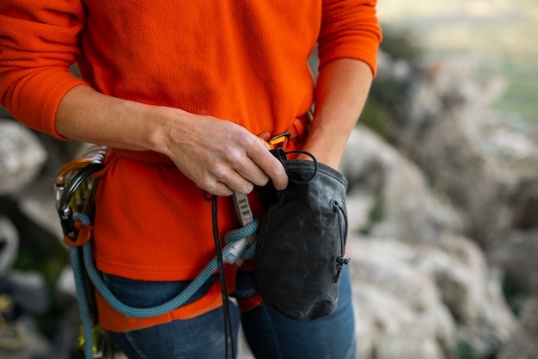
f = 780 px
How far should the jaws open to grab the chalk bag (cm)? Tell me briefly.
The chalk bag: about 10.7 cm.
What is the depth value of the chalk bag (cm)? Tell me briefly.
Estimated at 95.8 cm.
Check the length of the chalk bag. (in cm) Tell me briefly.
around 20.5 cm
